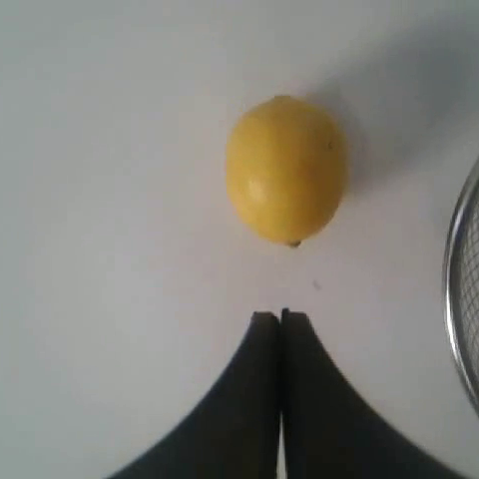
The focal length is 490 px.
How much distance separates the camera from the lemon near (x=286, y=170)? 20.6 centimetres, roughly.
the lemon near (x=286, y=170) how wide That'd be about 5.5 centimetres.
